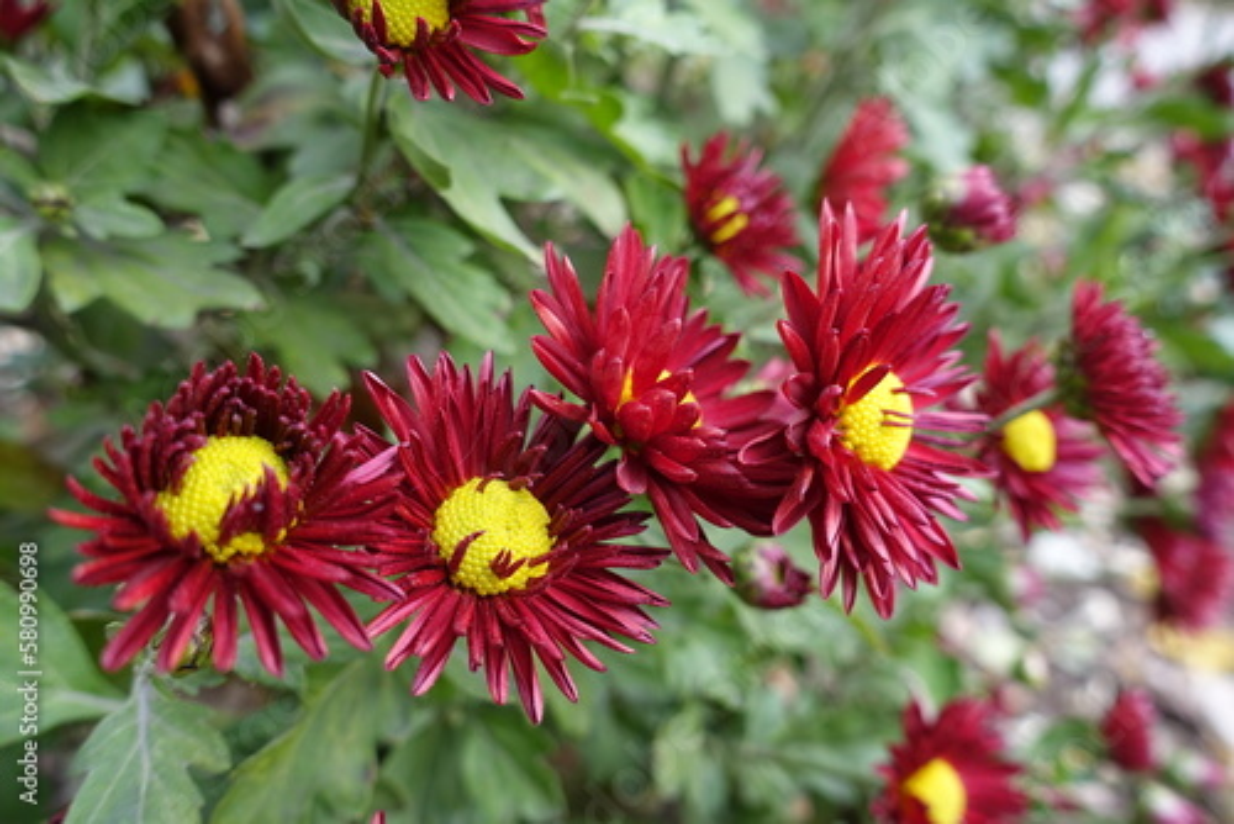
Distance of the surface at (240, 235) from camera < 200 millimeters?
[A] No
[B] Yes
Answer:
A
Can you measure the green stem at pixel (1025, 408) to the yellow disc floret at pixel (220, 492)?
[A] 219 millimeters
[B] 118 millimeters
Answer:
B
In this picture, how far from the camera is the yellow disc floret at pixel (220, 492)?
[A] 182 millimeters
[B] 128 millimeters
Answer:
A
